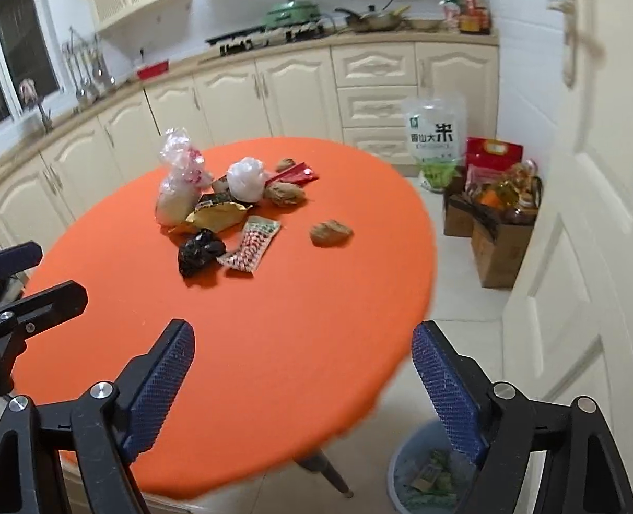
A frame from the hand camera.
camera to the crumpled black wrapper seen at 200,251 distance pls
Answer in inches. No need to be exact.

12 inches

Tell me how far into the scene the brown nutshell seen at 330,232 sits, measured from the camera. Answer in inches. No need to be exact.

13 inches

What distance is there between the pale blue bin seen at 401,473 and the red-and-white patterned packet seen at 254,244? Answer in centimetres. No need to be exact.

70 centimetres

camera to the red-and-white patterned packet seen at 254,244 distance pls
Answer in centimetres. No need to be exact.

33 centimetres

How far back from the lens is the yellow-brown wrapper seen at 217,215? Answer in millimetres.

348 millimetres

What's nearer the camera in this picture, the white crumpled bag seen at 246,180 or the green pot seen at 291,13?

The white crumpled bag

